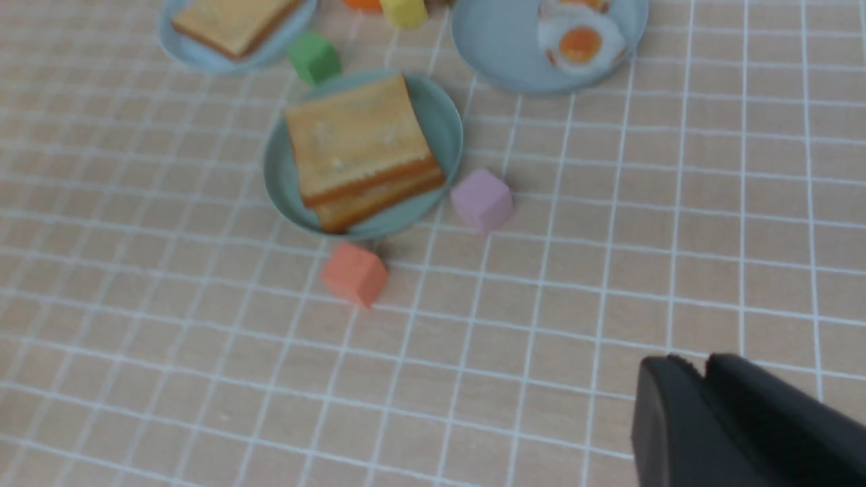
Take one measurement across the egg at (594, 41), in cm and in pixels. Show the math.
Physical span ≈ 7.5 cm
Edges: (542, 50), (623, 37)
Apparent span = √((623 - 542)² + (50 - 37)²) = 82 px
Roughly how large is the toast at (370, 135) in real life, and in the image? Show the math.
Physical span ≈ 10.9 cm
Edges: (294, 160), (417, 121)
Apparent span = √((417 - 294)² + (160 - 121)²) = 129 px
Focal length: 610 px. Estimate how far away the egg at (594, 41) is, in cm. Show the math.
Distance = focal length × physical span / apparent span = 610 × 7.5 / 82 = 55.8 cm
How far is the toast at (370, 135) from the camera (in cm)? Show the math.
Distance = focal length × physical span / apparent span = 610 × 10.9 / 129 = 51.5 cm
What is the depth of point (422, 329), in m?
0.48
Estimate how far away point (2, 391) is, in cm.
52.6
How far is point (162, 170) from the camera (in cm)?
61.3
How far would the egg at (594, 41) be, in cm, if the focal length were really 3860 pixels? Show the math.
Distance = focal length × physical span / apparent span = 3860 × 7.5 / 82 = 353.0 cm
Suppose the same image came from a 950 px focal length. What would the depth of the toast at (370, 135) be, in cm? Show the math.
Distance = focal length × physical span / apparent span = 950 × 10.9 / 129 = 80.3 cm
